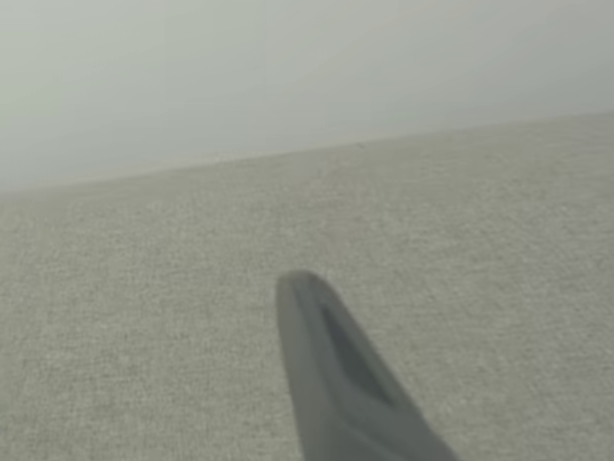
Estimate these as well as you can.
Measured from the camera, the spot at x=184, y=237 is 391 millimetres away.
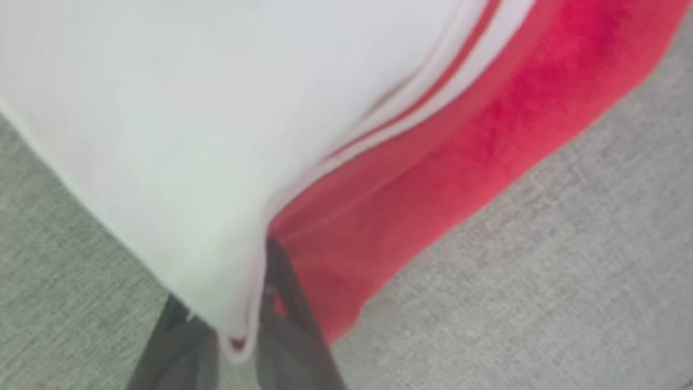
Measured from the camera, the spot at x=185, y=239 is 97 millimetres away.
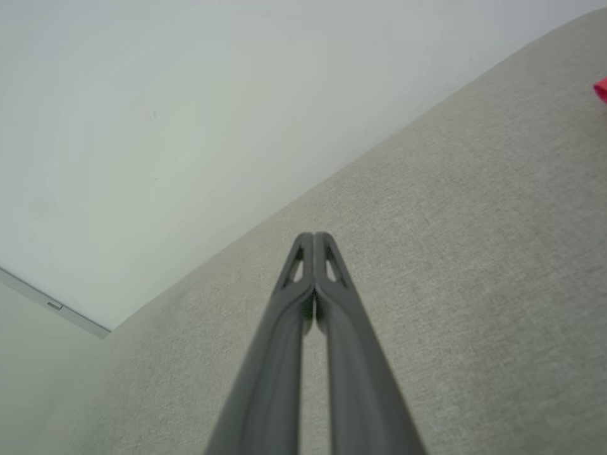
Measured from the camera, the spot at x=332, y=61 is 544 millimetres away.
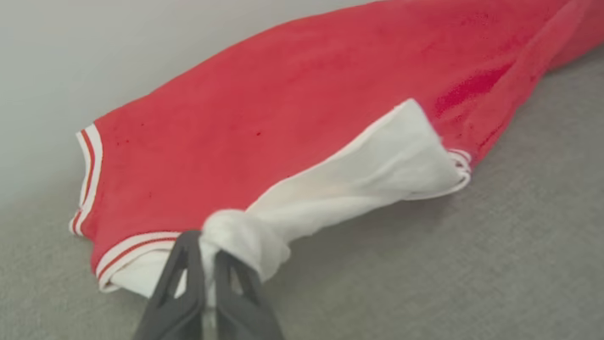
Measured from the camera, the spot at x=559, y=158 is 227 millimetres away.
